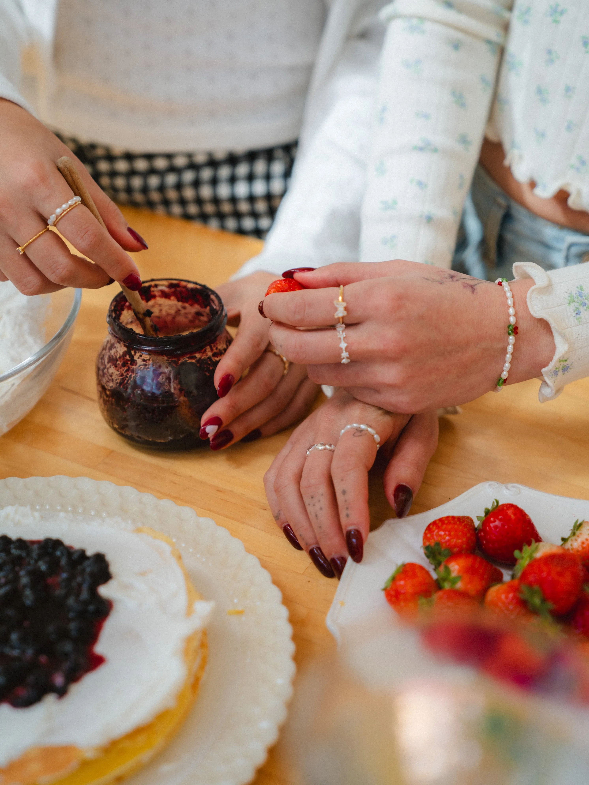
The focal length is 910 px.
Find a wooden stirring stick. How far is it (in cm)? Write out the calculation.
Position in the image: (89, 203)
Opposite edges: (62, 155), (153, 336)
Apparent size = √((153 − 62)² + (336 − 155)²) = 203 px
Real size ≈ 11.1 cm
Distance = focal length × real size ÷ apparent size = 910 × 11.1 ÷ 203 = 49.8 cm
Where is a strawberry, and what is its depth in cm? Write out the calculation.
Position in the image: (505, 531)
Opposite edges: (480, 548), (528, 516)
Apparent size = √((528 − 480)² + (548 − 516)²) = 58 px
Real size ≈ 3.0 cm
Distance = focal length × real size ÷ apparent size = 910 × 3.0 ÷ 58 = 47.1 cm
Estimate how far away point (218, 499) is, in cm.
52.3
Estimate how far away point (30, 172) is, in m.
0.486
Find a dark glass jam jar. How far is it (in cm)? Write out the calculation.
Position in the image: (162, 363)
Opposite edges: (140, 443), (184, 280)
Apparent size = √((184 − 140)² + (443 − 280)²) = 169 px
Real size ≈ 9.9 cm
Distance = focal length × real size ÷ apparent size = 910 × 9.9 ÷ 169 = 53.3 cm
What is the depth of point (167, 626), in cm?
40.5
